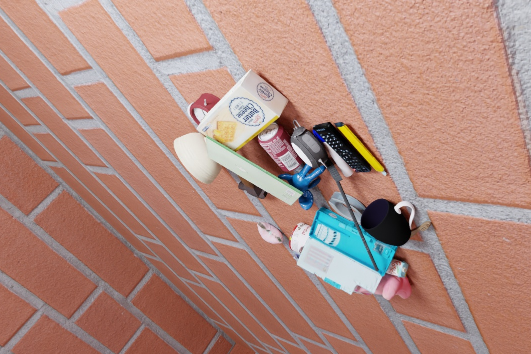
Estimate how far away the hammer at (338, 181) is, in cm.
107.1
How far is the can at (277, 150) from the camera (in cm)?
103.1
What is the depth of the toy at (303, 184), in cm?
111.5
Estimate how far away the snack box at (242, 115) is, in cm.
99.6
